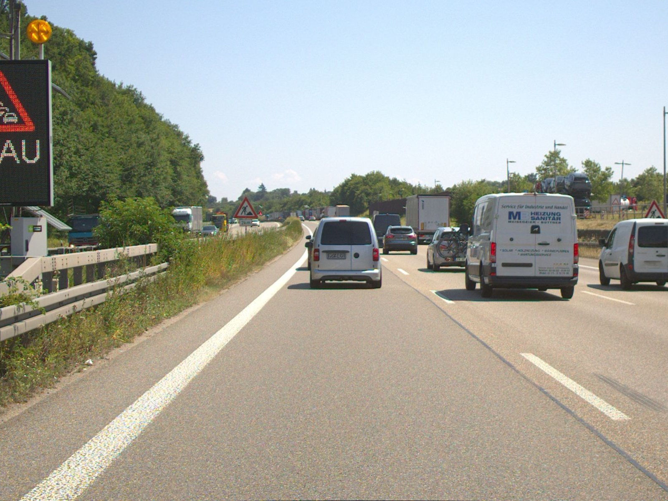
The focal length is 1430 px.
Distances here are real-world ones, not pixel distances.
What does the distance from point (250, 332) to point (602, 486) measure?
42.2 feet

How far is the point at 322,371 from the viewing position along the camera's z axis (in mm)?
15607

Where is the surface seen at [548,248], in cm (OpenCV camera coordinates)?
(442, -5, 2938)

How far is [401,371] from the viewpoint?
15.7 m

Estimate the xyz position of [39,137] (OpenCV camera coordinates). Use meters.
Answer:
(-4.17, -1.59, 20.27)

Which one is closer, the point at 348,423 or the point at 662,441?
the point at 662,441

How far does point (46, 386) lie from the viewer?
42.2ft

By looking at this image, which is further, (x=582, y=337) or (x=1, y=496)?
(x=582, y=337)

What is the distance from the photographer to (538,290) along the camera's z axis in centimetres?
3016

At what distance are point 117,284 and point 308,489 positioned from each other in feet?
42.4

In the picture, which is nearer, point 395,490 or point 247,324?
point 395,490

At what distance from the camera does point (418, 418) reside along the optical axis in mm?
11794

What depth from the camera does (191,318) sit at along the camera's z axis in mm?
24467

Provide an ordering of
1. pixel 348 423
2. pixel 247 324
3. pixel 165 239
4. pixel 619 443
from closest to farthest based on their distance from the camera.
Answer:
pixel 619 443
pixel 348 423
pixel 247 324
pixel 165 239

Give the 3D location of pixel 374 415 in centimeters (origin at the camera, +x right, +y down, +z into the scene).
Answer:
(34, 137, 1196)

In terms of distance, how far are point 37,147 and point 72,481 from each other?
1216 cm

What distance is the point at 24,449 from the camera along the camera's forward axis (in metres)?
10.1

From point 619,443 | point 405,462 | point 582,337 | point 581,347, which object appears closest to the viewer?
point 405,462

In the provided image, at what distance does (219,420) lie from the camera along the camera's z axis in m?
11.7

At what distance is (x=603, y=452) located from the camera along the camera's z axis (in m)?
10.00

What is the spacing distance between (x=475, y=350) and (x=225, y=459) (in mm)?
8964

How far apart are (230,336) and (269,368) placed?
4.34 meters

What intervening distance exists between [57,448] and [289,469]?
1868 millimetres
